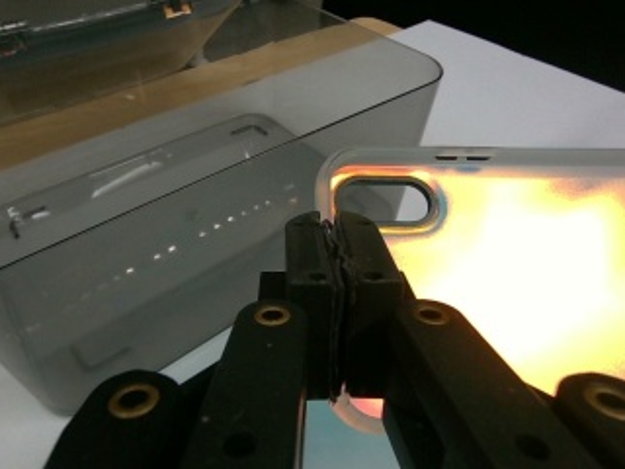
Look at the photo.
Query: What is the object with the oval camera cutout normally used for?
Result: Protecting a phone
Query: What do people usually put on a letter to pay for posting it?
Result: A postage stamp
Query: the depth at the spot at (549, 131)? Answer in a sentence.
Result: Seen from the camera, the spot at (549, 131) lies at a depth of 36.6 centimetres.
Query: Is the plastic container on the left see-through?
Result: Yes, you can see through its grey plastic.
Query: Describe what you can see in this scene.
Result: A black gripper with its jaws closed together reaches in from the bottom of the view. To its right is a phone case with a bright yellow-orange glare across its back, and to its left is a see-through grey plastic container. There are white and wood-coloured surfaces around them and a dark background at the top right.
